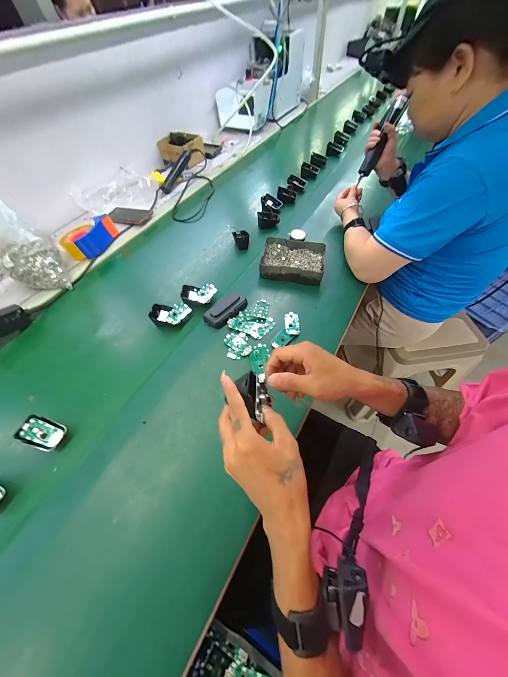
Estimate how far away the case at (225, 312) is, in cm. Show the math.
Edge pixels: (207, 324), (242, 295)
Actual size ~ 10.4 cm
Size in pixels = sqrt((242 - 207)**2 + (324 - 295)**2) = 45 px
Focal length ~ 240 px
Depth = focal length * actual size / size in pixels = 240 * 10.4 / 45 = 55.5 cm
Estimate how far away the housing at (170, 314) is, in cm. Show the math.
Edge pixels: (148, 315), (191, 313)
Actual size ~ 10.2 cm
Size in pixels = sqrt((191 - 148)**2 + (315 - 313)**2) = 43 px
Depth = focal length * actual size / size in pixels = 240 * 10.2 / 43 = 56.9 cm
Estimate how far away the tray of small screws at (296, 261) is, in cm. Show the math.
Edge pixels: (261, 257), (324, 265)
Actual size ~ 16.7 cm
Size in pixels = sqrt((324 - 261)**2 + (265 - 257)**2) = 64 px
Depth = focal length * actual size / size in pixels = 240 * 16.7 / 64 = 62.6 cm
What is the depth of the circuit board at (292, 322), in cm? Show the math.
Edge pixels: (291, 311), (292, 335)
Actual size ~ 5.4 cm
Size in pixels = sqrt((292 - 291)**2 + (335 - 311)**2) = 24 px
Depth = focal length * actual size / size in pixels = 240 * 5.4 / 24 = 54.0 cm
